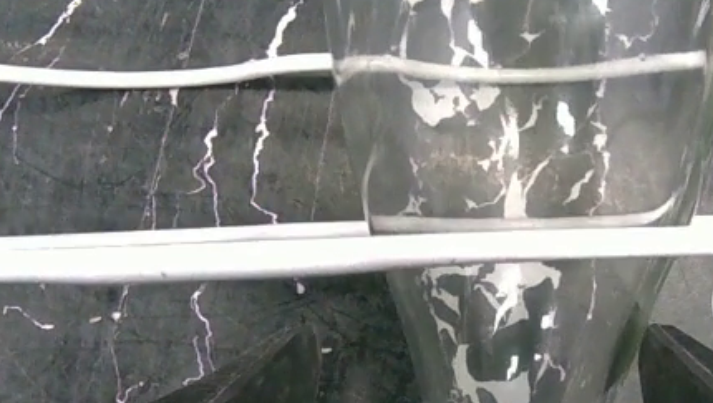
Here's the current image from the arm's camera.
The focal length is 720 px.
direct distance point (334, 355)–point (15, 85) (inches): 4
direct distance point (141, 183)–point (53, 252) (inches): 1
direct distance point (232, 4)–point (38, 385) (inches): 4
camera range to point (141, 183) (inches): 8
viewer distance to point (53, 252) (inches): 8
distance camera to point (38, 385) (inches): 8
